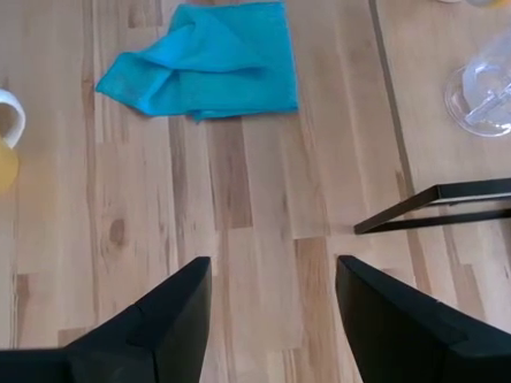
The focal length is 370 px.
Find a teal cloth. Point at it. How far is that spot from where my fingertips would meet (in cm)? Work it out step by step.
Where the fingertips would meet: pixel (279, 270), depth: about 10.9 cm
Teal cloth: pixel (214, 73), depth: about 44.8 cm
Forward = object depth - fingertip depth = 44.8 - 10.9 = 33.9 cm
Right of the fingertips: about -4.5 cm
Down from the fingertips: about -18.0 cm
Distance = sqrt(forward^2 + right^2 + down^2) = sqrt(33.9^2 + (-4.5)^2 + (-18.0)^2) = 38.6 cm
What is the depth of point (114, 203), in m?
0.427
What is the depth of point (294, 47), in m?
0.476
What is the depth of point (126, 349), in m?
0.057
